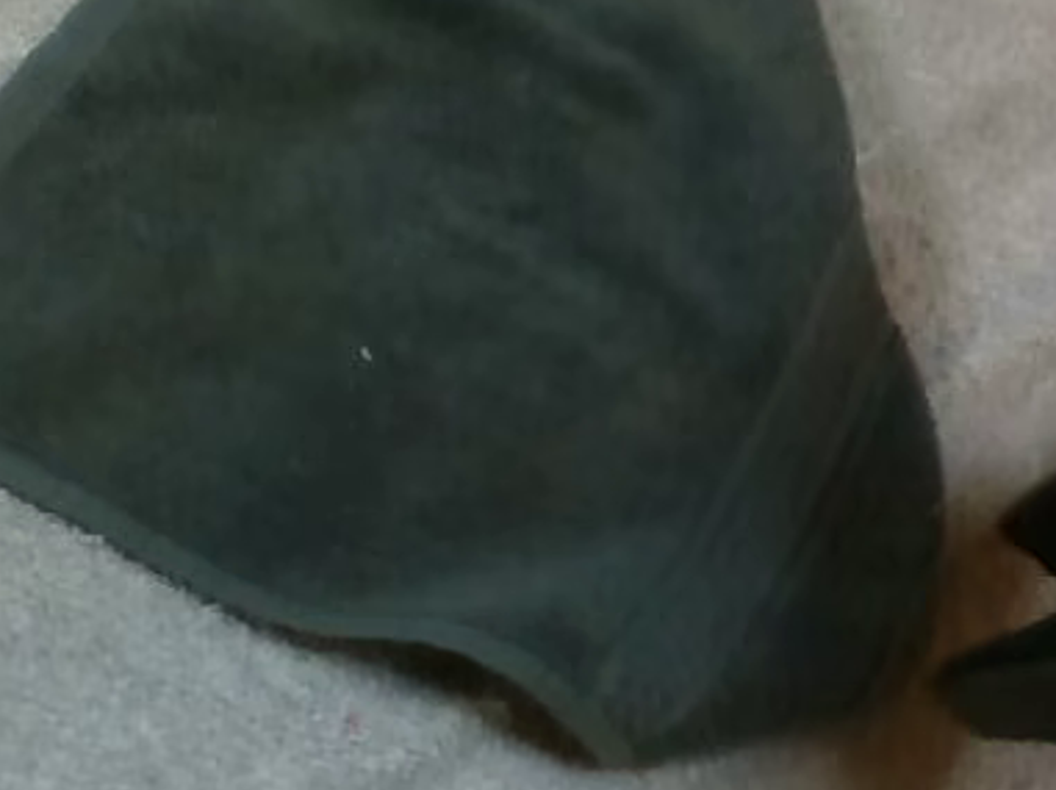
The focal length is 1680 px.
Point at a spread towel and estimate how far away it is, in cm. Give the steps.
Location: (394, 292)
Edges: (23, 65), (935, 435)
Span in pixels = sqrt((935 - 23)**2 + (435 - 65)**2) = 984 px
True span ~ 23.0 cm
Distance from the camera = focal length * true span / span in pixels = 1680 * 23.0 / 984 = 39.3 cm
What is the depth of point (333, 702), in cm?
36.9
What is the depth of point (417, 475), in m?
0.387
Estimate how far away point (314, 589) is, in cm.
37.3
